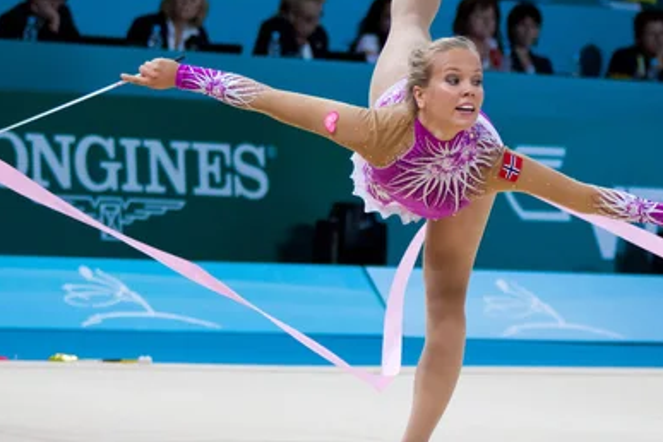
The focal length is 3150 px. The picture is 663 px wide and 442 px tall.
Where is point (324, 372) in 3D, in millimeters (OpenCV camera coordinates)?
(-28, 618, 12854)

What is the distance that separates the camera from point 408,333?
14067mm

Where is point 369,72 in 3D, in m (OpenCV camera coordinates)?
(0.18, -0.73, 15.45)

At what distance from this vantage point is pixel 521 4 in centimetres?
1761

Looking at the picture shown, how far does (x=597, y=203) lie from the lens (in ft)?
27.1

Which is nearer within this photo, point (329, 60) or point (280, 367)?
point (280, 367)

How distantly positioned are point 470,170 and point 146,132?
6.57 m

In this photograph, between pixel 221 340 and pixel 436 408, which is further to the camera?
pixel 221 340

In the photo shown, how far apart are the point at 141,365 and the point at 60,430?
3.20 metres

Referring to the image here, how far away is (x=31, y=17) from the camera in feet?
51.9

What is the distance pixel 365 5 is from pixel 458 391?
7.12 metres

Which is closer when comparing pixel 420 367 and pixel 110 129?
pixel 420 367

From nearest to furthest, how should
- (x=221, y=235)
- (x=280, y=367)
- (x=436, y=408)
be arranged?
(x=436, y=408) < (x=280, y=367) < (x=221, y=235)

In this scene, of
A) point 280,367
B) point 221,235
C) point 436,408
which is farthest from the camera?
point 221,235

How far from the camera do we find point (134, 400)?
10.8 meters

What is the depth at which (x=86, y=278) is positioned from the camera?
13.9m

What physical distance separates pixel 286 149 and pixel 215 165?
0.39 meters

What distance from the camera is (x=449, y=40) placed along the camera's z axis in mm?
8343

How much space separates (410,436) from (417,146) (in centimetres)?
77

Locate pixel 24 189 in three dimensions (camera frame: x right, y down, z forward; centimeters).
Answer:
(-89, -9, 918)

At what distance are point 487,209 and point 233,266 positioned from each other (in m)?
5.67

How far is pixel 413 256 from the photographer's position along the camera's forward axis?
10796 millimetres

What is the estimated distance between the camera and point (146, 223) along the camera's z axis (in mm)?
14788
